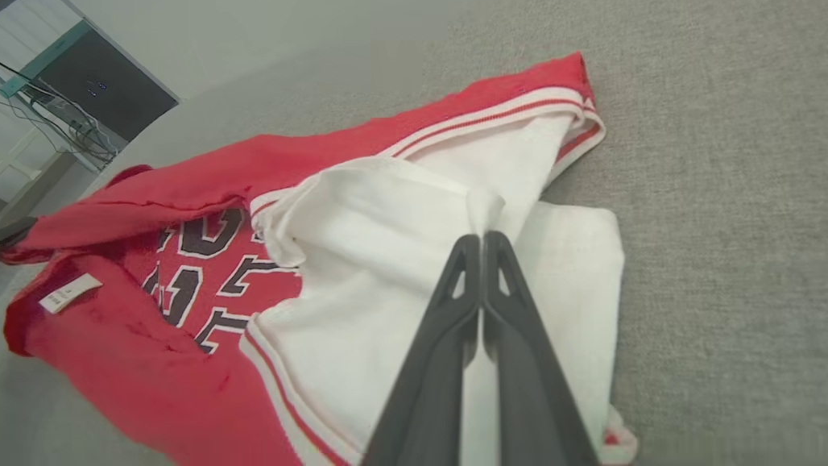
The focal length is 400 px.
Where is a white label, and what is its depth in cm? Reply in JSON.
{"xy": [84, 283], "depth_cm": 24.9}
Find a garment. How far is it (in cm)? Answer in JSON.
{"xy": [238, 378], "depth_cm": 15.7}
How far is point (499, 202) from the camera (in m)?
0.123
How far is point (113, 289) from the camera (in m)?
0.240
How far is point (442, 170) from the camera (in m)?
0.152
